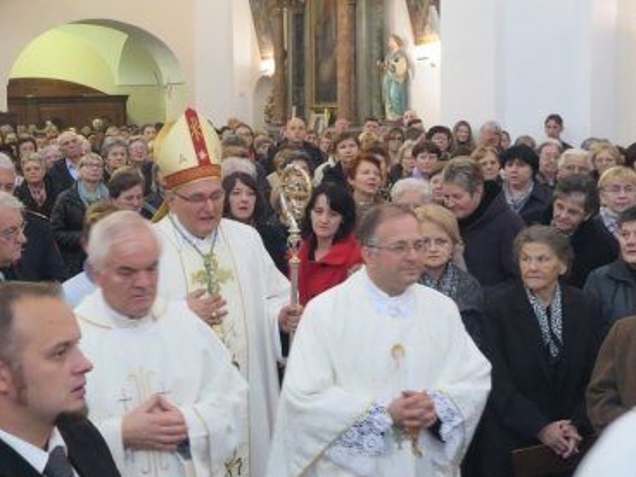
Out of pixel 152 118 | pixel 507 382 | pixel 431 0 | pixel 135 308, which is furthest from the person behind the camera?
pixel 152 118

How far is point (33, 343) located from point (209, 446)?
1186mm

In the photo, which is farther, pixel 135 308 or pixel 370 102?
pixel 370 102

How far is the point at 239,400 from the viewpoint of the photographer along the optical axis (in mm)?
3658

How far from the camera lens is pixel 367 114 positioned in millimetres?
18262

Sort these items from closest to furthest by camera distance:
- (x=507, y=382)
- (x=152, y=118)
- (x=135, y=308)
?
(x=135, y=308) → (x=507, y=382) → (x=152, y=118)

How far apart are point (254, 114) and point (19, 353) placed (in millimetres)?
20558

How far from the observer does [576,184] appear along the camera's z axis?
602cm

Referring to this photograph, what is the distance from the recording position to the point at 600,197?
6.72 m

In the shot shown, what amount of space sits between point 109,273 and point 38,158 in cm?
595

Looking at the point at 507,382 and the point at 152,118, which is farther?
the point at 152,118

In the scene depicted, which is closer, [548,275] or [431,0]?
[548,275]

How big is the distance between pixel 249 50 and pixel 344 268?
1778 cm

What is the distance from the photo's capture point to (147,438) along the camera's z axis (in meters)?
3.34

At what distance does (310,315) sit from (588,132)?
10518 mm

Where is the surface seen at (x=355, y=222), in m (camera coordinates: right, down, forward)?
(0.18, -0.08, 5.63)

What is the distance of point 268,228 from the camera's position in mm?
6934

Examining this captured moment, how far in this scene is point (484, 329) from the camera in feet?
15.5

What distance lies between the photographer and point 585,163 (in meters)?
8.82

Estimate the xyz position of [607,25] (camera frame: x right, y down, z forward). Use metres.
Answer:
(3.46, -2.56, 13.73)

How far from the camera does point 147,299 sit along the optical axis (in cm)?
352

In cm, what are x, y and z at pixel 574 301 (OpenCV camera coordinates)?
(105, 26, 474)

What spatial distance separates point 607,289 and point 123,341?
2.38 meters
